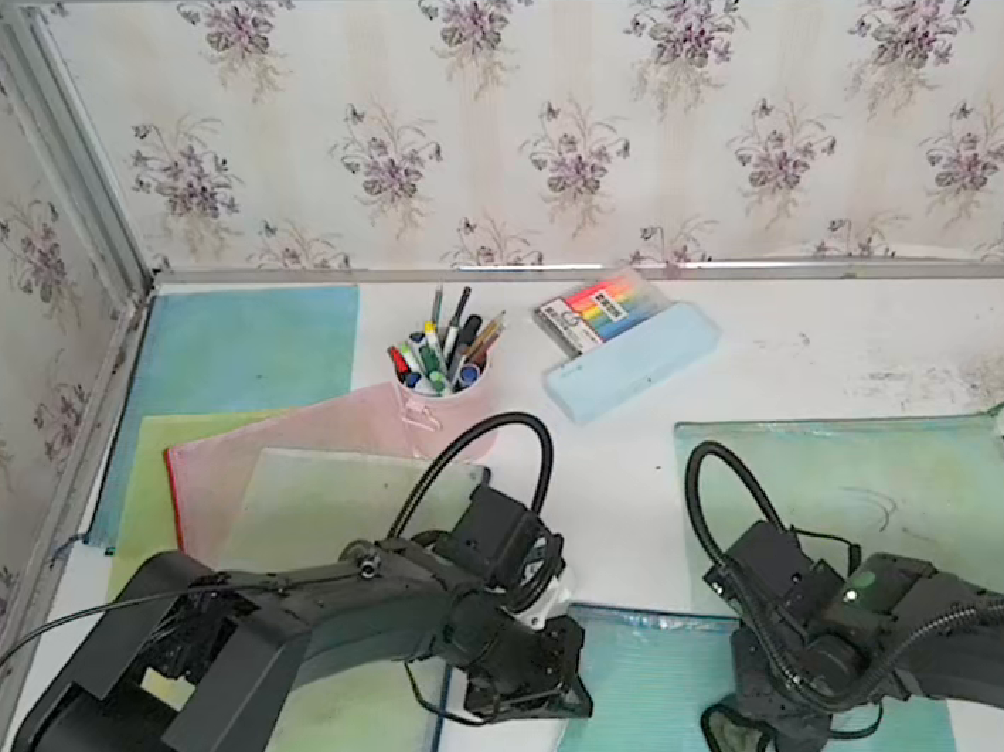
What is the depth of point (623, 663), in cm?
91.6
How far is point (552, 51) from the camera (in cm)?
107.7
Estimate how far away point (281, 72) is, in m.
1.081
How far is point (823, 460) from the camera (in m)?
1.069
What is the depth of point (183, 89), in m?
1.084
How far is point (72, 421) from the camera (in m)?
1.144
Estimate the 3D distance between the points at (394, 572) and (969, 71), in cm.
80.8
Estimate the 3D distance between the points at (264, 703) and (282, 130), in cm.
78.9
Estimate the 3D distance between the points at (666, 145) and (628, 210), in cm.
9.4
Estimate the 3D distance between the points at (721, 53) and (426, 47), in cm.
30.5
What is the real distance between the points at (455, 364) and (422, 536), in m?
0.260
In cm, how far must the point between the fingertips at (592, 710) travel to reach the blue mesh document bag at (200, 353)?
60.5
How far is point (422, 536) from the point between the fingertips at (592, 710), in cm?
23.7
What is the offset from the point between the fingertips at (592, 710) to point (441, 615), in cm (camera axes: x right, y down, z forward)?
-9.7, -13.2, -21.3
